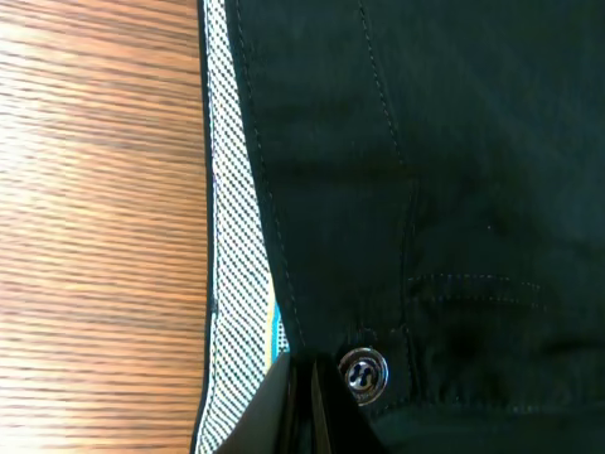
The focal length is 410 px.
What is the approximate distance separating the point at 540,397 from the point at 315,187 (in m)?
0.123

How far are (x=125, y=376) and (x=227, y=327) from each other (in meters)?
0.035

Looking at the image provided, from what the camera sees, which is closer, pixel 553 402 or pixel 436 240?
pixel 436 240

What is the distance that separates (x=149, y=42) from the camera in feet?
0.378

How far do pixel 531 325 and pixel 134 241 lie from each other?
14.4 centimetres

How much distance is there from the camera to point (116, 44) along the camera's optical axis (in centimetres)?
11.3

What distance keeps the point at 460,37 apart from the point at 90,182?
0.123 m

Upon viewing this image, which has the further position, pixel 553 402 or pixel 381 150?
pixel 553 402

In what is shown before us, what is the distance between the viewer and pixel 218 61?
0.384 feet

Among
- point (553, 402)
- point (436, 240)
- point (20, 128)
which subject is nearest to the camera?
point (20, 128)

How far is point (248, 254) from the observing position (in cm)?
12.1

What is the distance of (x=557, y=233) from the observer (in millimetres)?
152

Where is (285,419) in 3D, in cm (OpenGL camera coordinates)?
(-0.3, -3.1, -6.5)

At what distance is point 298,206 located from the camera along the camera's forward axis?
0.125 meters

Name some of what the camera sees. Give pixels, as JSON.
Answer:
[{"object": "metal button", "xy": [363, 370]}]

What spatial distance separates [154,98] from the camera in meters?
0.117

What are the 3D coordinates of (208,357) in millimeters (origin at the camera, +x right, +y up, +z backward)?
(-30, -41, -129)

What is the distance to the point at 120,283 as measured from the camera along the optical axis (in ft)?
0.397
